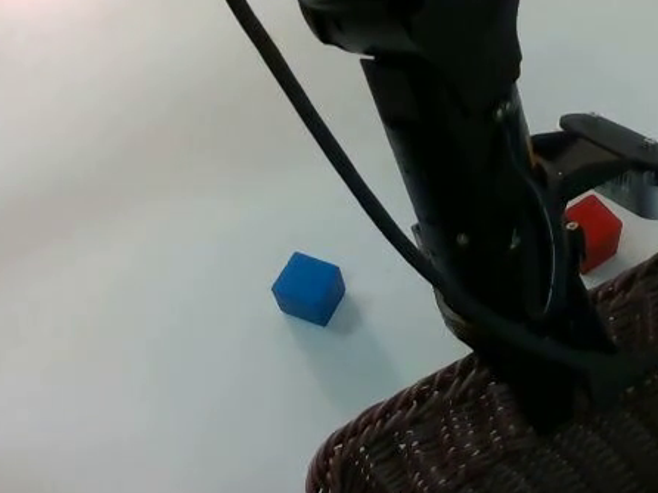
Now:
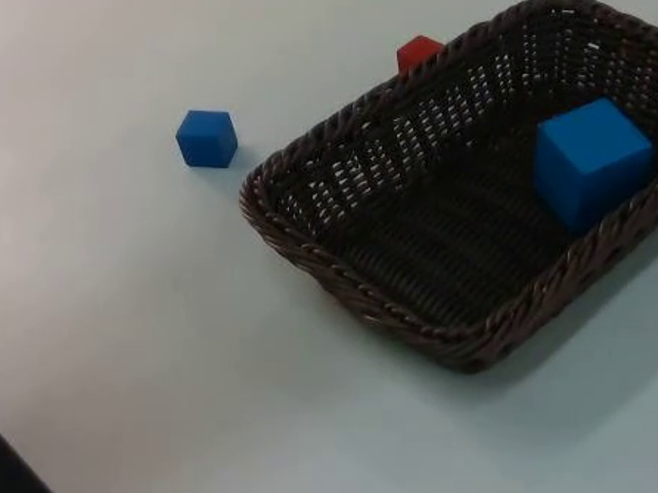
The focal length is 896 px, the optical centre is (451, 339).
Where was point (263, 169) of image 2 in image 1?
[347, 437]
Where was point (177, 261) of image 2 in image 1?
[239, 465]
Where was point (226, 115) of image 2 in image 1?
[335, 269]
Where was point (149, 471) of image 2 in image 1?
out of view
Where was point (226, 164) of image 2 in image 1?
[325, 322]
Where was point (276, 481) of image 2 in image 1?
out of view
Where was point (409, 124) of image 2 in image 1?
hidden
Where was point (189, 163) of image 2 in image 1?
[284, 311]
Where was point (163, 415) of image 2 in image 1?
out of view
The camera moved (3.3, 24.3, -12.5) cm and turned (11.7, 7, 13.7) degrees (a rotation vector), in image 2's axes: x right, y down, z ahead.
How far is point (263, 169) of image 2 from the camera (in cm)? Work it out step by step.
Match in image 1: (347, 437)
Lens distortion: small
Without the rotation = (347, 437) rotated by (-11.7, -7, -13.7) degrees = (278, 669)
Shift in y = 669 - 169 = 500 px
Pixels from centre = 669 - 339 = 330 px
Depth = (focal length * move down - pixels from centre * move ahead) / shift = (896 * 24.3 - 330 * (-12.5)) / 500 = (21772.8 - (-4125)) / 500 = 25897.8 / 500 = 51.8 cm
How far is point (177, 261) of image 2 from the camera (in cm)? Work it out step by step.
Match in image 1: (239, 465)
Lens distortion: small
Without the rotation = (239, 465) rotated by (-11.7, -7, -13.7) degrees = (167, 733)
Shift in y = 733 - 261 = 472 px
Pixels from centre = 733 - 339 = 394 px
Depth = (focal length * move down - pixels from centre * move ahead) / shift = (896 * 24.3 - 394 * (-12.5)) / 472 = (21772.8 - (-4925)) / 472 = 26697.8 / 472 = 56.6 cm
